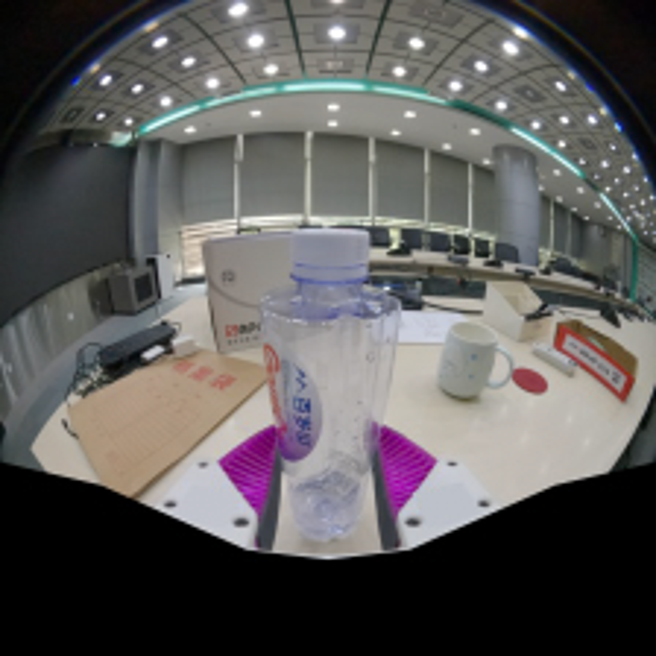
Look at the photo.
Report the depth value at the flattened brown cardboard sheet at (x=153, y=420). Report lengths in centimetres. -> Around 27.9 cm.
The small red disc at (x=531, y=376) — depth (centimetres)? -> 38.5 cm.
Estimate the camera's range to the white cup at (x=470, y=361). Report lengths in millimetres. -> Somewhere near 319 mm.
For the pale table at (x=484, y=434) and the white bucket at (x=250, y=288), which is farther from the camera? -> The white bucket is more distant.
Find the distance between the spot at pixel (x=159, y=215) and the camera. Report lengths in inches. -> 135.0 in.
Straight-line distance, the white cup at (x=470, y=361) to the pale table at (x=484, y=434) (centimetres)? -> Best guess: 10.7 cm.
